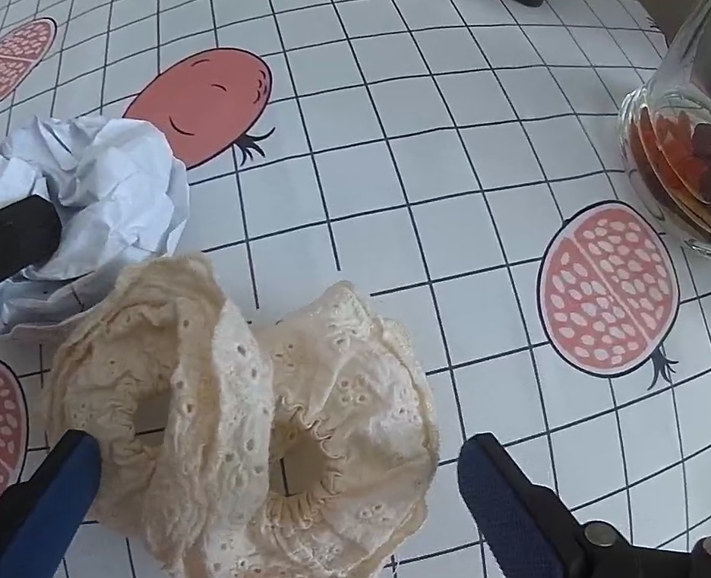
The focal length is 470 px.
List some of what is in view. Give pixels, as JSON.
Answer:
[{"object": "lace scrunchies", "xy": [253, 435]}]

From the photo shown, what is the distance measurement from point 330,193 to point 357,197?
0.033 ft

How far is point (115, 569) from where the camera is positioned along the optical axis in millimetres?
128

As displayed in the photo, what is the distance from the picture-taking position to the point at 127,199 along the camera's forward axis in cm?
11.9

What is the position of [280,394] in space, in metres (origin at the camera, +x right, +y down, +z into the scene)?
(-0.017, 0.024, 0.104)

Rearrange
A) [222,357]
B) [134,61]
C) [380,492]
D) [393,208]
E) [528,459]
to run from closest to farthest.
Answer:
1. [222,357]
2. [380,492]
3. [528,459]
4. [393,208]
5. [134,61]

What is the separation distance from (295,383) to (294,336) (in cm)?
1.2

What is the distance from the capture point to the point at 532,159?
0.174 meters

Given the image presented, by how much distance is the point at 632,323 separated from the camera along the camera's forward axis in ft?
0.512

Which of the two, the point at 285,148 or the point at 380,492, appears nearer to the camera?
the point at 380,492

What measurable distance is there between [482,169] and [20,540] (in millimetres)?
181

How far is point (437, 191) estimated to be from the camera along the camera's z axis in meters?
0.169

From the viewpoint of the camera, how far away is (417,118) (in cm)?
17.8

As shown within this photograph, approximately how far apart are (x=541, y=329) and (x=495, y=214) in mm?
45

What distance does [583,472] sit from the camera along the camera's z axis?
0.141 meters

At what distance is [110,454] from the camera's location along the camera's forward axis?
10.1cm

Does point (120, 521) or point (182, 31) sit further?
point (182, 31)

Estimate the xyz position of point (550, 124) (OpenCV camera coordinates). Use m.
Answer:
(0.086, -0.069, 0.179)
